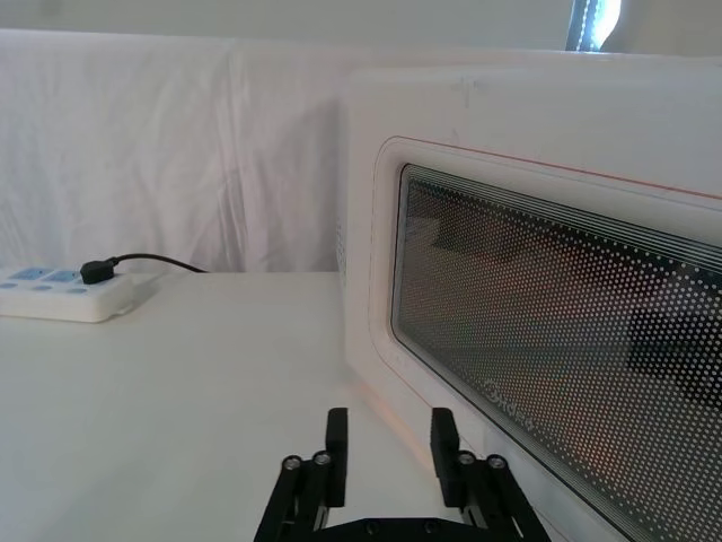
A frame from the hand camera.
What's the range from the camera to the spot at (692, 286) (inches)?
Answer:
I'd say 5.9 inches.
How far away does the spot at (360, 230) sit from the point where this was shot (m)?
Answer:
The depth is 0.326 metres.
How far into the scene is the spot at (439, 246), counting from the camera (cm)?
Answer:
It's roughly 26.0 centimetres from the lens.
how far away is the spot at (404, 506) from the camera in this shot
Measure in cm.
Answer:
Approximately 27.2 centimetres.
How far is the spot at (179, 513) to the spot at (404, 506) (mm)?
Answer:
~134 millimetres
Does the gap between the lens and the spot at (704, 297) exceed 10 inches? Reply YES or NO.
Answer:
NO
